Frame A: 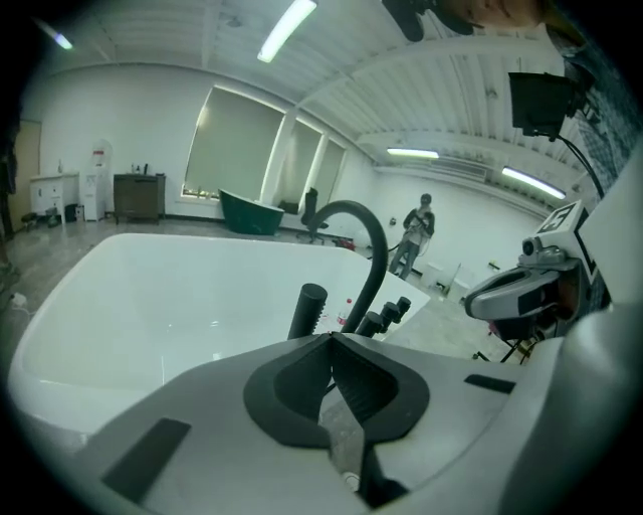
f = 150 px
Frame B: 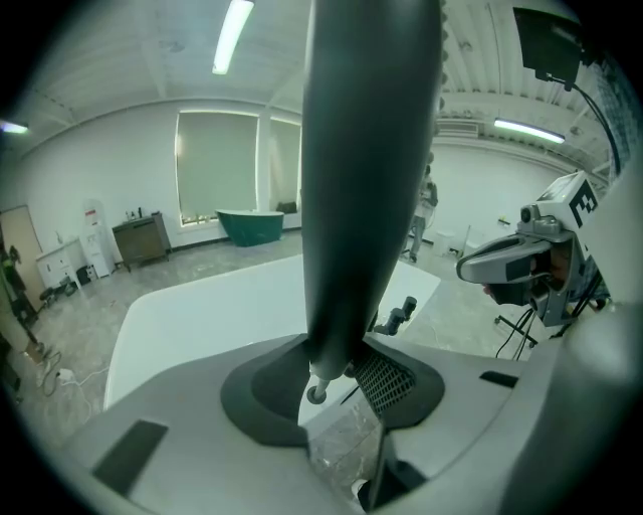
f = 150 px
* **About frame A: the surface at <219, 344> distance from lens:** 0.6 meters
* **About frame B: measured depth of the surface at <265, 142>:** 2.6 meters
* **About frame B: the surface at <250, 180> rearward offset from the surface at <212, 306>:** 2.3 meters
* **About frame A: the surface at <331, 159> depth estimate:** 3.5 meters
